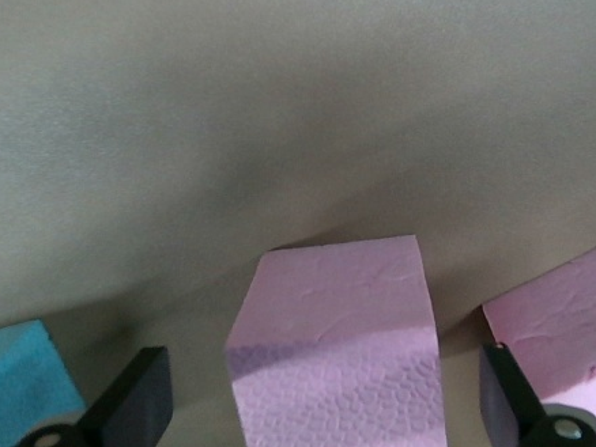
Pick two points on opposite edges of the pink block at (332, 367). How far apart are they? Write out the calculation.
Real size ≈ 5.7 cm
Edges: (232, 377), (438, 358)
Size in the image = √((438 − 232)² + (377 − 358)²) = 207 px
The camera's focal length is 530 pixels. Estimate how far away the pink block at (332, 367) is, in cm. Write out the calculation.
Depth = focal length × real size / size in the image = 530 × 5.7 / 207 = 14.6 cm
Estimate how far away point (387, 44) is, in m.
0.181
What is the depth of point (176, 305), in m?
0.210
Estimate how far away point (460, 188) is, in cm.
19.6
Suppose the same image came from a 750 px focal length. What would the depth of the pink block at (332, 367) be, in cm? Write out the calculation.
Depth = focal length × real size / size in the image = 750 × 5.7 / 207 = 20.7 cm
